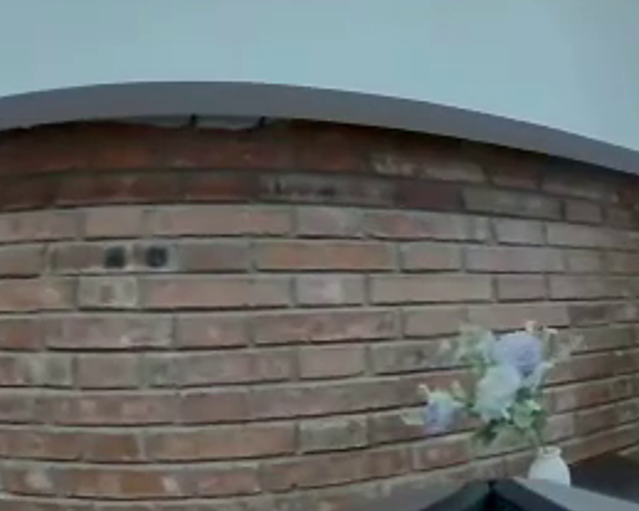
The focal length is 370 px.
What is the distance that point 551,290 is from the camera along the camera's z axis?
62.5 cm

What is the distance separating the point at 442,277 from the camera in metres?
0.628

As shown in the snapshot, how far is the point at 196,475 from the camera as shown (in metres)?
0.557

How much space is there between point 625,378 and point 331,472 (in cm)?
64.4

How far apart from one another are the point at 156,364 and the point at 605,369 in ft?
2.760

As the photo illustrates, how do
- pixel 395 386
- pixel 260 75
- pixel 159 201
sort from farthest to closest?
pixel 159 201 > pixel 395 386 > pixel 260 75

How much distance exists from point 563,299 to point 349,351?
1.434ft

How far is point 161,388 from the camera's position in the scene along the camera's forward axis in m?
0.585

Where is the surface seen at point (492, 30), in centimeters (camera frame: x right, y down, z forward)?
(27.9, -42.2, 57.8)

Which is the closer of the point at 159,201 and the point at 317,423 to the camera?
the point at 317,423

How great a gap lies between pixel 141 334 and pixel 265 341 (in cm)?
19.5

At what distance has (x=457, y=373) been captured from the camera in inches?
23.34

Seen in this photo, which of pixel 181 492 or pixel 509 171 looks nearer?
pixel 181 492

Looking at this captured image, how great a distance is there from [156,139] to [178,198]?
118 millimetres

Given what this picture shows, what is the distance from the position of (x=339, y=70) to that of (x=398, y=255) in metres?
0.311

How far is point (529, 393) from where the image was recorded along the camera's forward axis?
0.362 m

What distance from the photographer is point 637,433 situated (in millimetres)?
559

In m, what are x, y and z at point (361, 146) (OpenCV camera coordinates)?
(0.068, -0.195, 0.670)

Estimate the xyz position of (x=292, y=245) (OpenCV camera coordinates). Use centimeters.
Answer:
(-4.4, -1.6, 63.5)

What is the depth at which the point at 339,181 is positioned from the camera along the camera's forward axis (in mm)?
657

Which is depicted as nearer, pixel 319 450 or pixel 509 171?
pixel 319 450

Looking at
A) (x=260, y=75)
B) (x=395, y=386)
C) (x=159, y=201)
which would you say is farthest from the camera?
(x=159, y=201)

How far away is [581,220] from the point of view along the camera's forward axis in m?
0.655
